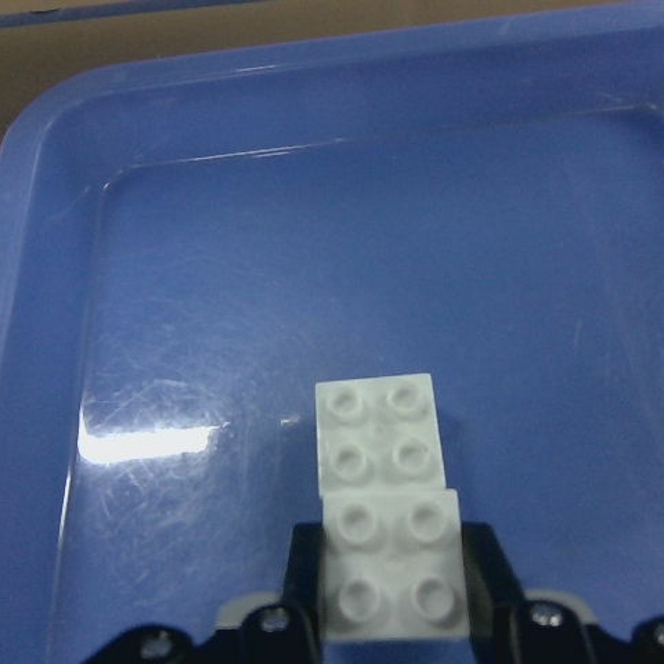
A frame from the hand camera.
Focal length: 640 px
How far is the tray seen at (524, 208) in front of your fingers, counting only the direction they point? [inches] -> 3
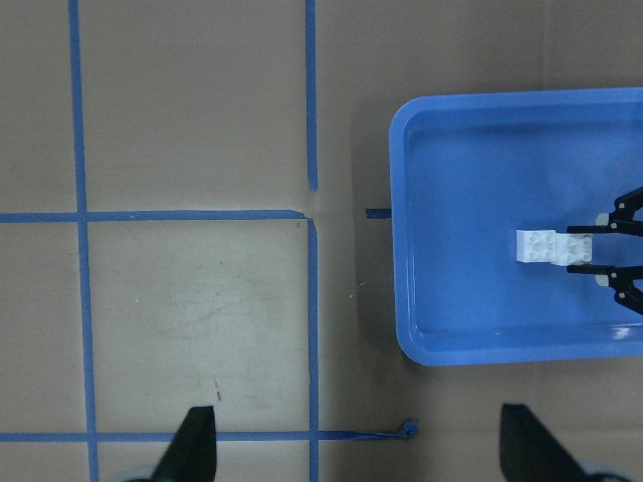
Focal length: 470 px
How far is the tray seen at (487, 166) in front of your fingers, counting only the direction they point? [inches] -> 13
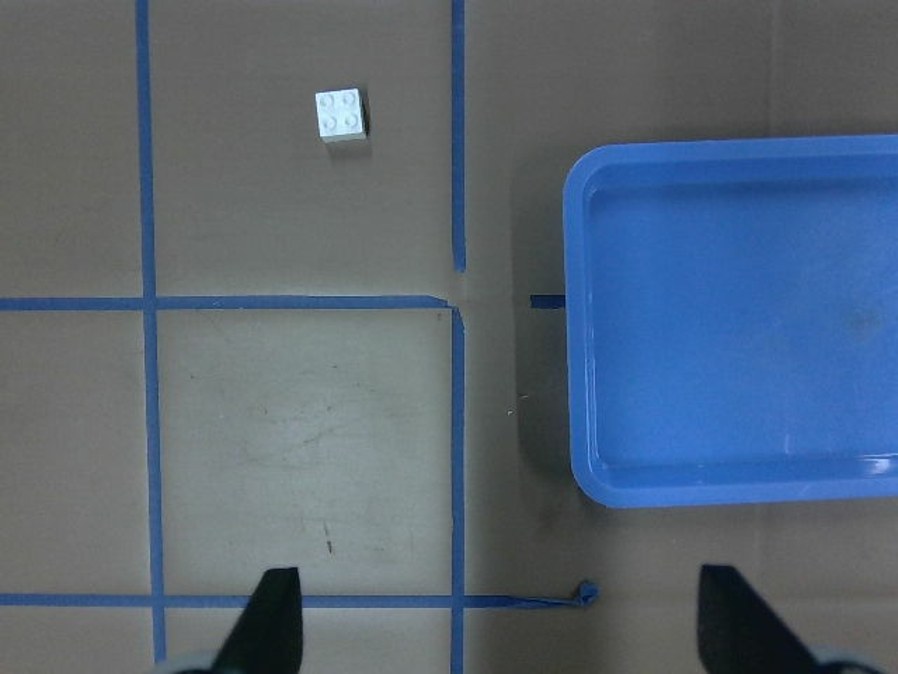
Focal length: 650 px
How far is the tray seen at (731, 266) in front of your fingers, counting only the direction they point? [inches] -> 14
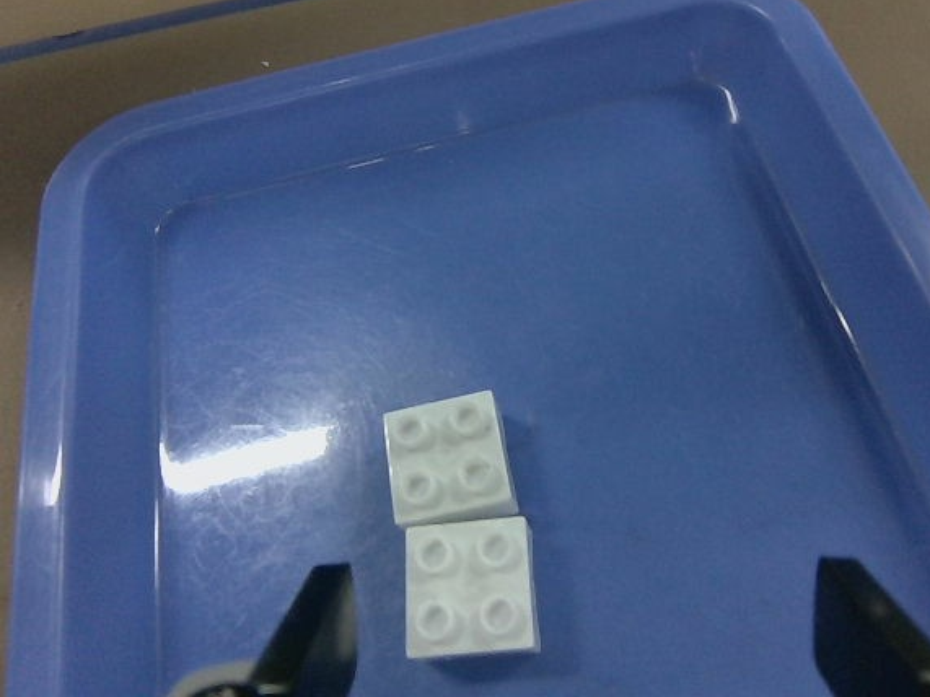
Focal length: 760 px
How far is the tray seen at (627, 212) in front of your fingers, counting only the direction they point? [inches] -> 4
